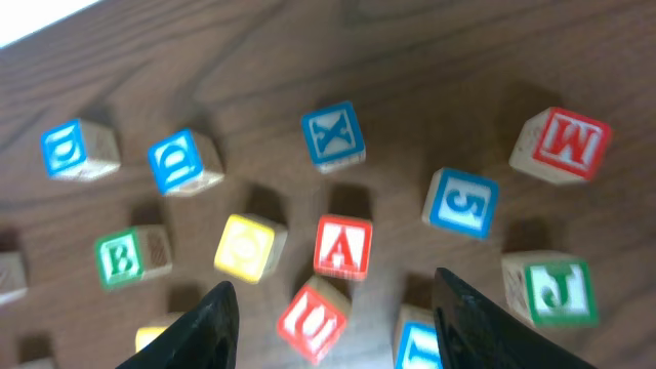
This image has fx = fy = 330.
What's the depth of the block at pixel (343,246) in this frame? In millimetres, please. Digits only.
181

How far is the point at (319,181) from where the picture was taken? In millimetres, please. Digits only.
218

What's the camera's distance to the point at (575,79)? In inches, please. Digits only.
7.8

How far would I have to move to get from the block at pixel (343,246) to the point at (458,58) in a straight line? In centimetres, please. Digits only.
13.9

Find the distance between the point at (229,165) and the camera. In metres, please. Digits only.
0.228

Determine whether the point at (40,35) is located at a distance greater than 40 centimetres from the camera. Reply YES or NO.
NO

